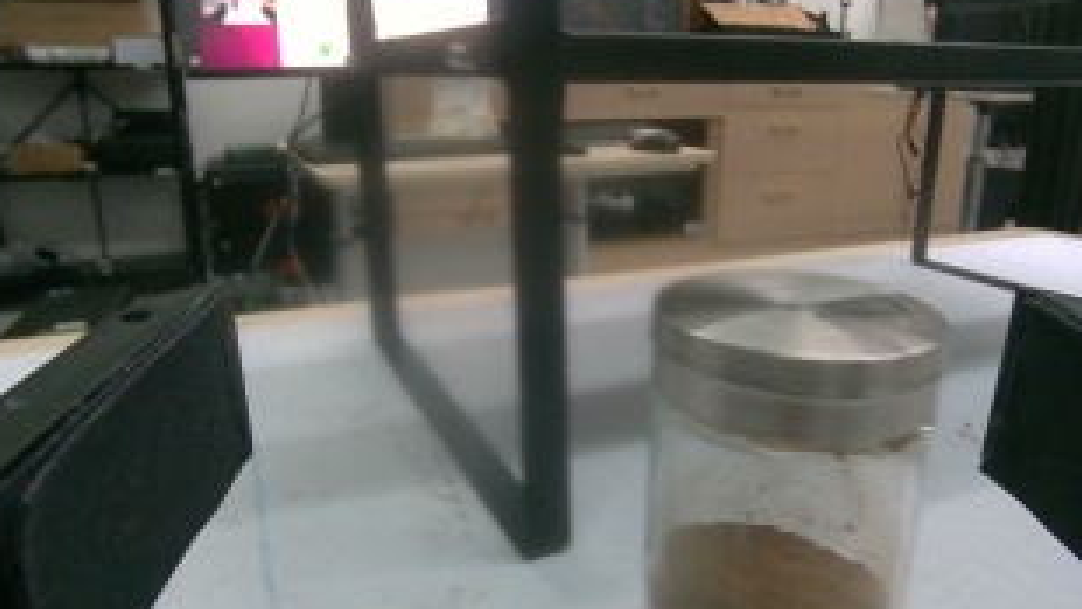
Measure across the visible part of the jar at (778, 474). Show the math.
True size ≈ 4.5 cm
Edges: (651, 470), (924, 479)
Size in pixels = √((924 - 651)² + (479 - 470)²) = 273 px
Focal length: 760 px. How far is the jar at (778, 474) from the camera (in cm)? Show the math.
Distance = focal length · true size / size in pixels = 760 · 4.5 / 273 = 12.5 cm
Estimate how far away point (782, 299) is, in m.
0.14
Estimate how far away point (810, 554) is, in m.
0.12
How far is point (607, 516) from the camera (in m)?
0.25
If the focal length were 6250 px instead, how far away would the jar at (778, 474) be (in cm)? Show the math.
Distance = focal length · true size / size in pixels = 6250 · 4.5 / 273 = 103.0 cm
